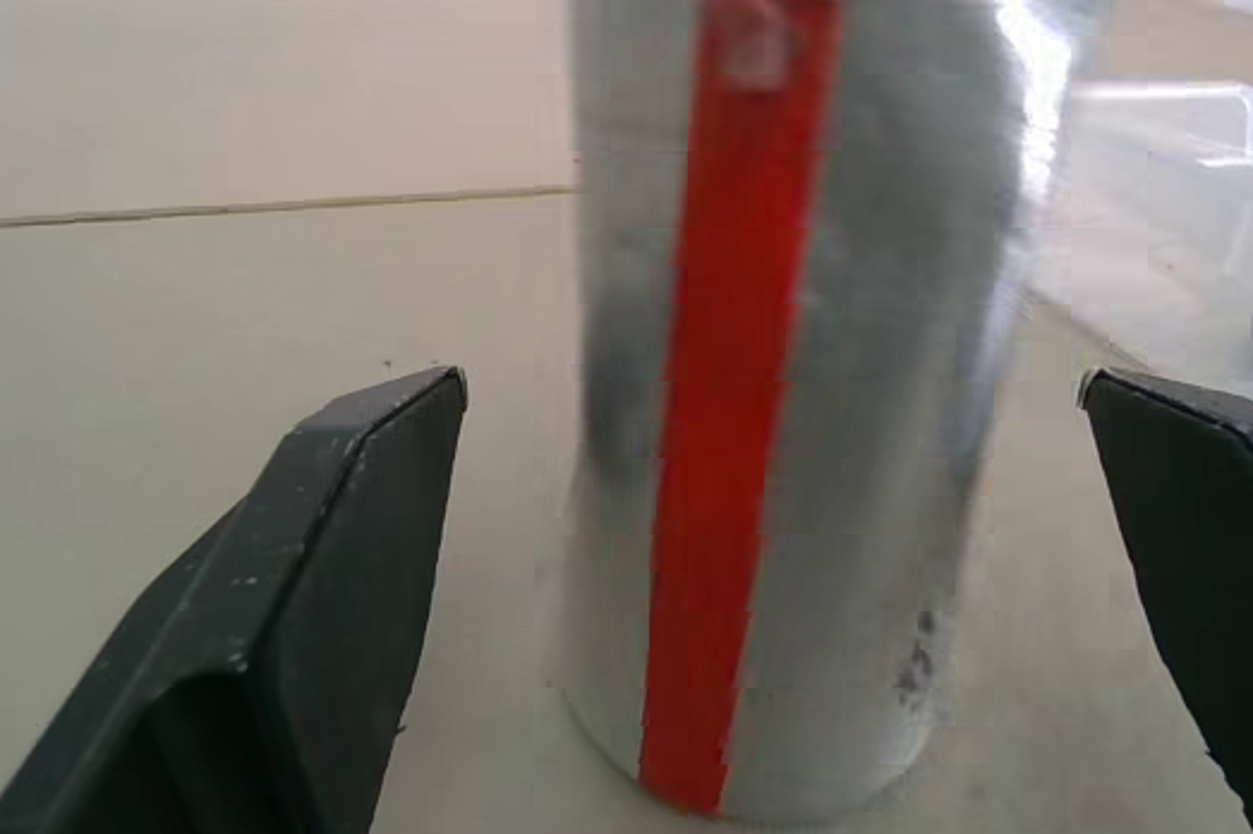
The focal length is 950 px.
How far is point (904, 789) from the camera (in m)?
0.115
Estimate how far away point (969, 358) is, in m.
0.083
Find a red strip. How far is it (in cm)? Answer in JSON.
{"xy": [729, 389], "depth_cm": 8.3}
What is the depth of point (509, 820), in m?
0.108
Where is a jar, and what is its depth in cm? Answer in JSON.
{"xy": [878, 245], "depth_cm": 7.5}
